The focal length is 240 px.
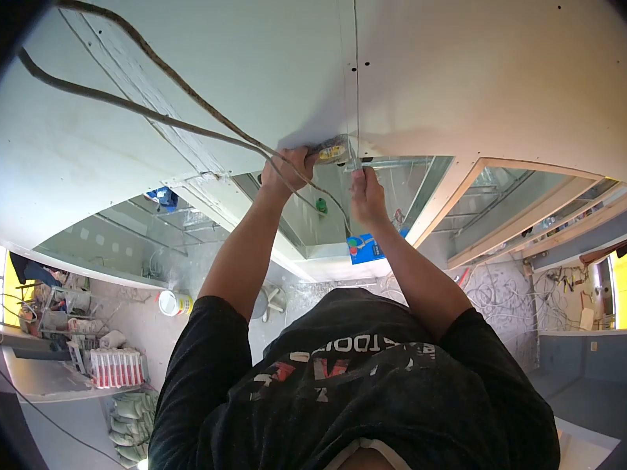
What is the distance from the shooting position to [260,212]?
1.316 ft

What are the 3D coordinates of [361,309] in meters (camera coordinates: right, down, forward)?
(0.069, 0.107, 0.332)

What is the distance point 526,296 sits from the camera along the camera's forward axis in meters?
2.198

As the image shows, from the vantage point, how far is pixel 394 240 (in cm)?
43.1

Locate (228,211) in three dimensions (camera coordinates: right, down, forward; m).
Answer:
(-0.282, -0.080, 0.762)

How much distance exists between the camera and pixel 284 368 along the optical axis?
234 mm

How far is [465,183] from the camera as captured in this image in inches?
24.14

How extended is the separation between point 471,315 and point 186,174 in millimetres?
680

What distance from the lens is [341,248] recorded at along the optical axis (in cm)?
157.3

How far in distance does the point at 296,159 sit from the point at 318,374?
0.369 meters

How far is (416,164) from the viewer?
1.032 m

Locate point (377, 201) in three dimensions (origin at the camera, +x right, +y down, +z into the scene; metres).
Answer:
(0.122, -0.064, 0.445)

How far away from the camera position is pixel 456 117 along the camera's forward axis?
372mm

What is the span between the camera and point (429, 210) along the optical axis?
83.8cm
